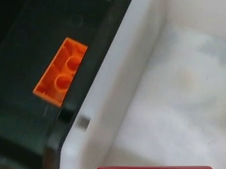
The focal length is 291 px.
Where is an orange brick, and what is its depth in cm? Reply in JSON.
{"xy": [60, 69], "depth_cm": 21.7}
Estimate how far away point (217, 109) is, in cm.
22.7
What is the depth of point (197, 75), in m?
0.234
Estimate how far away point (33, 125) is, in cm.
22.4
